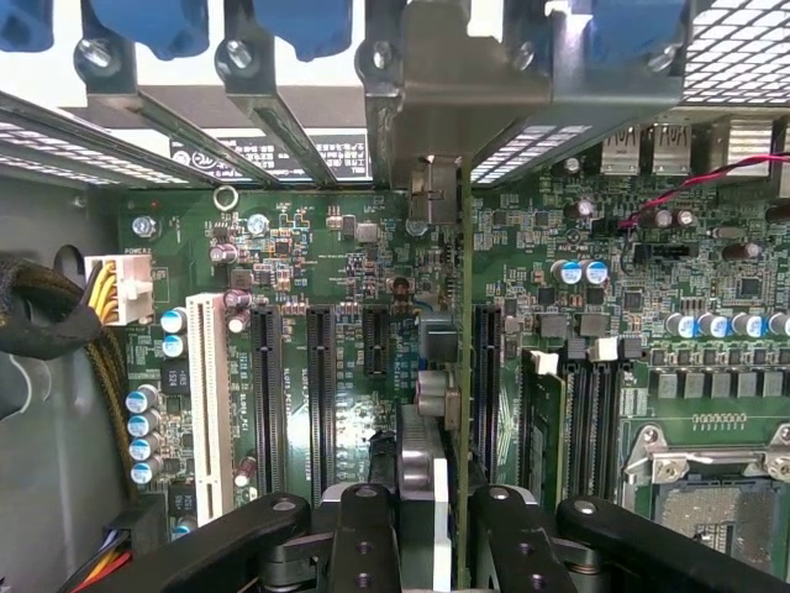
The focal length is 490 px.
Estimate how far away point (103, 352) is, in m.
0.171
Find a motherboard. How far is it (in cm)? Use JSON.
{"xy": [630, 357], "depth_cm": 16.9}
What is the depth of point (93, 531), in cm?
17.2
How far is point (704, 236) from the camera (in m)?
0.183
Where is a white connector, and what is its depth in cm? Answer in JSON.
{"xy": [132, 268], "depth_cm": 16.5}
